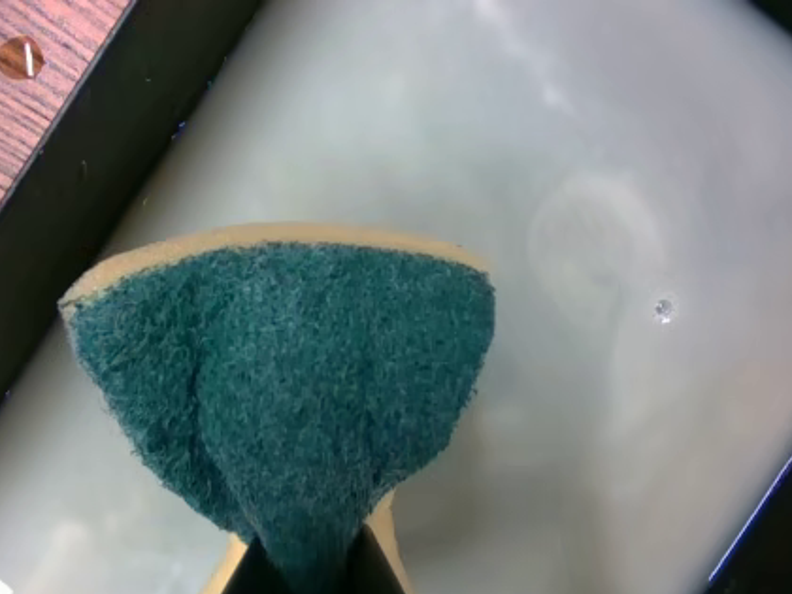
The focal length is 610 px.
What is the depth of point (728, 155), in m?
0.150
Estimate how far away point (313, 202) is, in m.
0.145
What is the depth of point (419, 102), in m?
0.145
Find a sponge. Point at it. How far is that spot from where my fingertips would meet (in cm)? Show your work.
Where the fingertips would meet: at (312, 557), depth ≈ 9.5 cm
Sponge: at (281, 340), depth ≈ 7.5 cm
Forward = object depth − fingertip depth = 7.5 − 9.5 = -2.0 cm
Right of the fingertips ≈ -0.4 cm
Down from the fingertips ≈ -3.4 cm
Distance = √(forward² + right² + down²) = √((-2.0)² + (-0.4)² + (-3.4)²) = 4.0 cm
